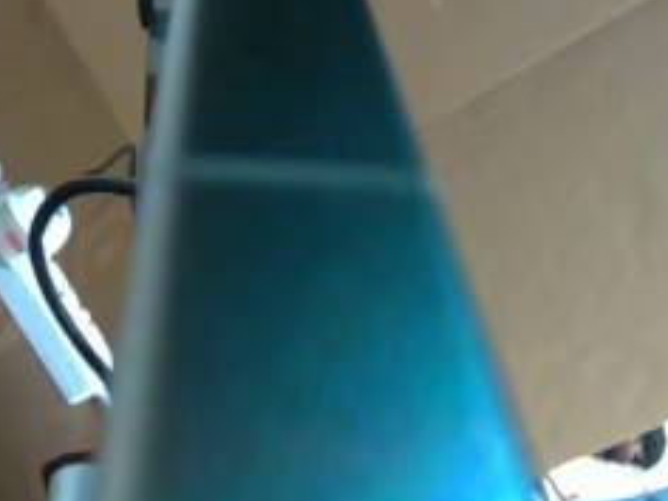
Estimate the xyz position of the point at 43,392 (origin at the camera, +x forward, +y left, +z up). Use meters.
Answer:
(0.610, 0.198, -0.097)

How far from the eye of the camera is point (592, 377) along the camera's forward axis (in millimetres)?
1036

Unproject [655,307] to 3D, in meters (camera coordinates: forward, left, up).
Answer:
(1.005, -0.327, -0.058)

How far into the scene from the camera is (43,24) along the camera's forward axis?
3.168 ft

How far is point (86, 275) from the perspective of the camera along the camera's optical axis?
0.76 meters

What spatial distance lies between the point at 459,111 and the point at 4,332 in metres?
0.55

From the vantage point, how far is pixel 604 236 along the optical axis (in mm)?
992

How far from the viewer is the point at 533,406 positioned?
1.05m

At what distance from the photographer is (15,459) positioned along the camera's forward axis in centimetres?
54.2

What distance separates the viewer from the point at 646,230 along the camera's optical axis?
38.72 inches

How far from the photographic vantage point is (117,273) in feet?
2.69

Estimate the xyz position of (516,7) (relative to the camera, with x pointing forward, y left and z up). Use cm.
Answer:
(94.1, -17.8, 24.4)

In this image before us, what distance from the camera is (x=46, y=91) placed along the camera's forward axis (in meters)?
0.87
